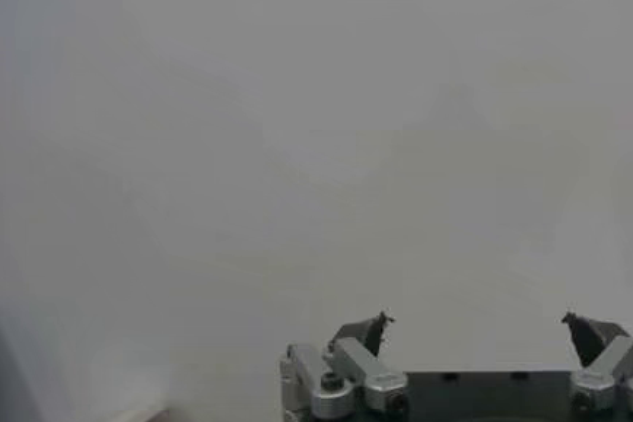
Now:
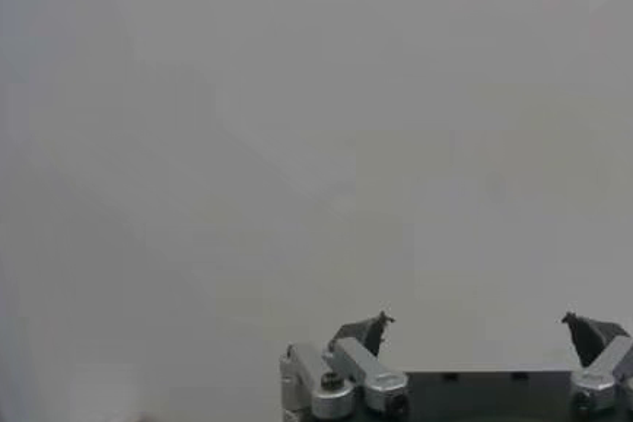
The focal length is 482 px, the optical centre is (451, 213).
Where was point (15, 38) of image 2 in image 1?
[56, 28]
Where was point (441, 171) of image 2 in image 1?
[470, 167]
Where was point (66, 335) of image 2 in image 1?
[96, 321]
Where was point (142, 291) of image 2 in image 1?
[171, 280]
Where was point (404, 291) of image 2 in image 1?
[430, 287]
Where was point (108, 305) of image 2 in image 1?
[138, 293]
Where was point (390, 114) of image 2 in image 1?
[420, 109]
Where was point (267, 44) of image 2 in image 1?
[300, 37]
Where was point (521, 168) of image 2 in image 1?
[551, 166]
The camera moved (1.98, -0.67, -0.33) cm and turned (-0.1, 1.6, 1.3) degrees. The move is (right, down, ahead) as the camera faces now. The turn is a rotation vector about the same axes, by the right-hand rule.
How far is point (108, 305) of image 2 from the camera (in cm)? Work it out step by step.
Match in image 1: (138, 293)
Lens distortion: small
Corrected for the turn = (138, 293) rotated by (0.1, -1.6, -1.3) degrees = (121, 301)
Disparity in x = 121 - 108 = 13 px
Pixels from centre = 121 - 451 = -330 px
Depth = (focal length * move right - pixels from centre * move ahead) / disparity = (482 * 1.98 - (-330) * (-0.33)) / 13 = (954.36 - 108.9) / 13 = 845.46 / 13 = 65.0 cm
